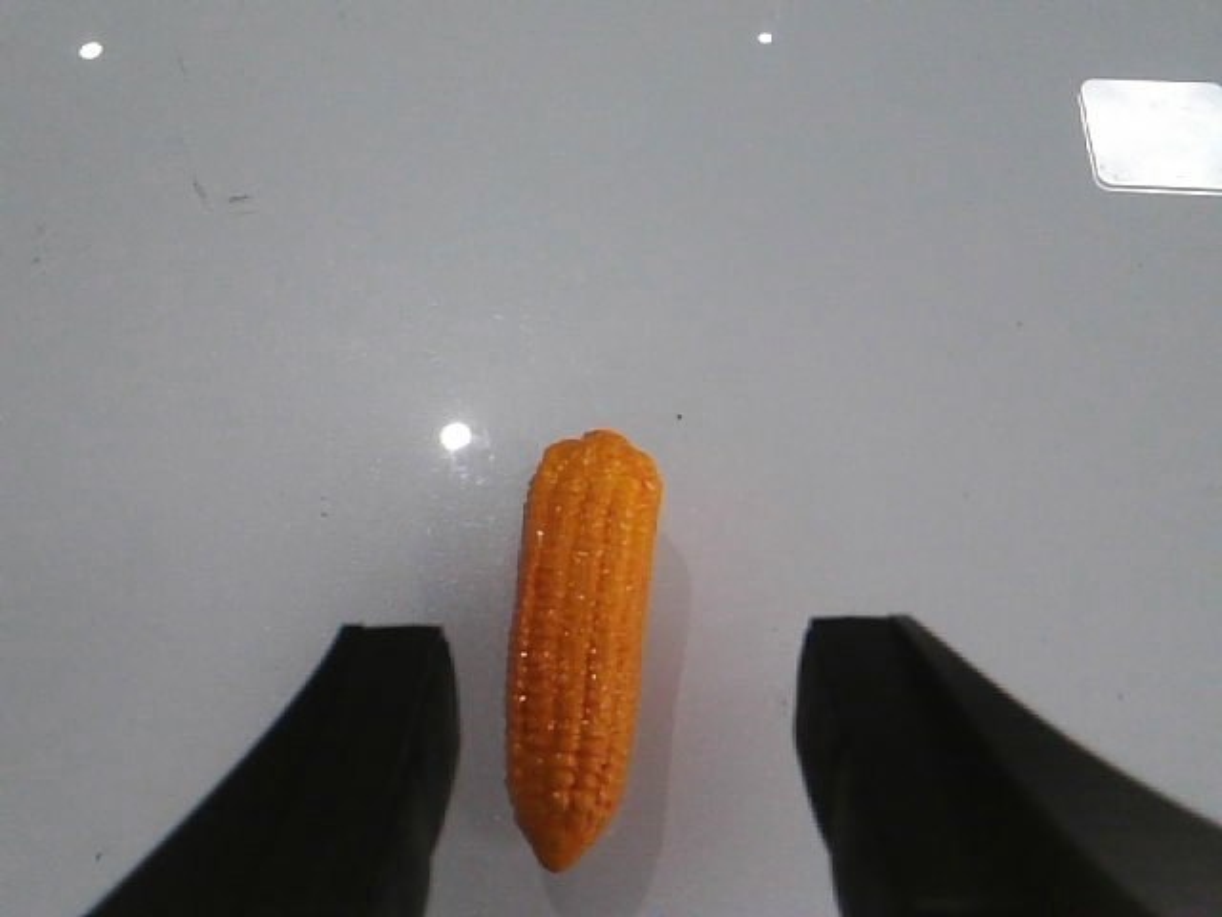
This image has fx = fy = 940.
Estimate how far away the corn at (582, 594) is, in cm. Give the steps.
Actual size ≈ 13.8 cm
Edge pixels: (552, 870), (601, 429)
Size in the image = √((601 - 552)² + (870 - 429)²) = 444 px
Distance = focal length × actual size / size in the image = 940 × 13.8 / 444 = 29.2 cm
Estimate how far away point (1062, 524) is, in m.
0.34
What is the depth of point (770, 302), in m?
0.40
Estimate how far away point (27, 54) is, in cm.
50.2
